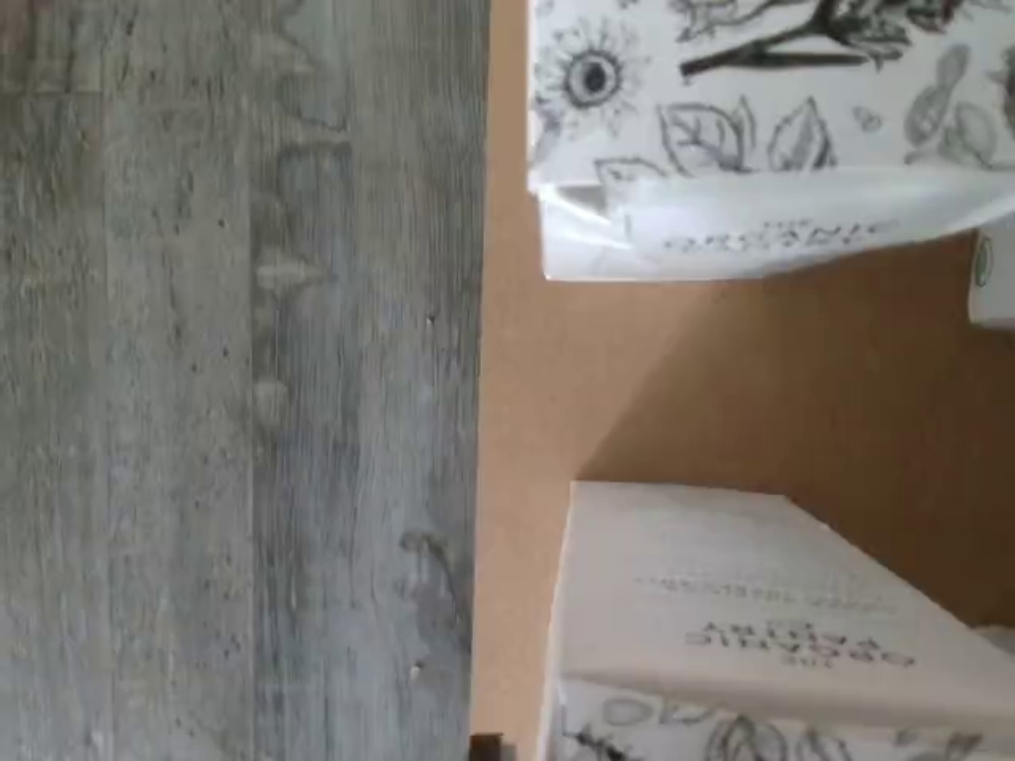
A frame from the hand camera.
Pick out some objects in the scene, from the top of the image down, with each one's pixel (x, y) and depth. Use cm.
1. white printed box: [668, 138], 10.6 cm
2. brown cardboard sheet: [860, 390], 28.8 cm
3. white printed box: [689, 623], 13.9 cm

